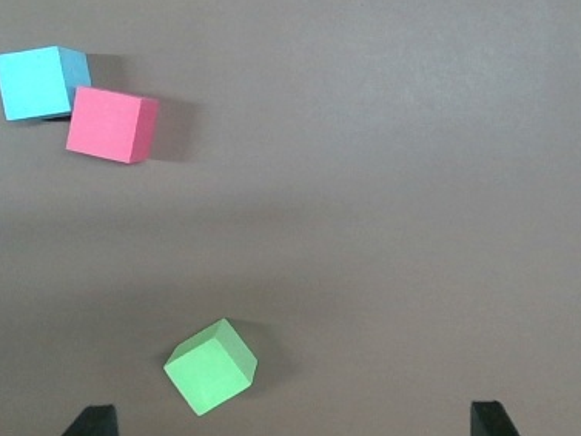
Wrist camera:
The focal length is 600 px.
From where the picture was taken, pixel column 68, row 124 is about 0.609m away.
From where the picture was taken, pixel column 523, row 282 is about 0.602m away.
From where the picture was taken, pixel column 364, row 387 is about 0.631m away.
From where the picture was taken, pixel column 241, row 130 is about 0.598m away.
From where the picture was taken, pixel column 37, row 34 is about 0.597m away.
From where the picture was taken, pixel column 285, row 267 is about 0.616m away.
